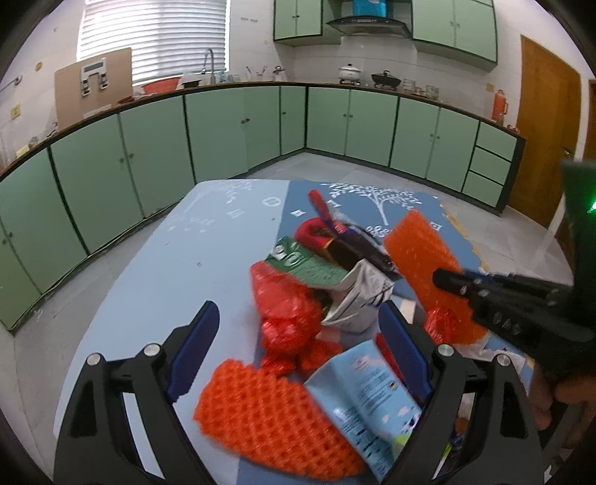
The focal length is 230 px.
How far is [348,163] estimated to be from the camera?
2.122m

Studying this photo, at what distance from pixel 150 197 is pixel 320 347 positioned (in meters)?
1.437

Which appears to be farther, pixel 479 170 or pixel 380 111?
pixel 380 111

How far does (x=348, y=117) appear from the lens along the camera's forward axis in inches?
75.31

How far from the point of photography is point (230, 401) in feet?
0.402

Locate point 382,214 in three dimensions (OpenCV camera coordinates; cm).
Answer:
(14.4, -5.2, 37.7)

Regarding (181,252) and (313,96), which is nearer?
(181,252)

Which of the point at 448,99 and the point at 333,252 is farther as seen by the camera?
the point at 448,99

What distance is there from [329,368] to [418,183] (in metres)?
2.104

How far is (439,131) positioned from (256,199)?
186.8 cm

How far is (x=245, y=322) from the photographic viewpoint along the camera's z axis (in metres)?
0.214

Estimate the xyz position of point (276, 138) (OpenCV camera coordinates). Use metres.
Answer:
(-0.210, -0.970, 1.928)

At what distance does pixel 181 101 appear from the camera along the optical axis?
105.9cm

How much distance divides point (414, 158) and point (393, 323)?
6.901 ft

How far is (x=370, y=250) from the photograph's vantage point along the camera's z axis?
0.200 metres

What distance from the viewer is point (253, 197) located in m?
0.413

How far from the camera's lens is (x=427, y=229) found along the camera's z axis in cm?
17.6
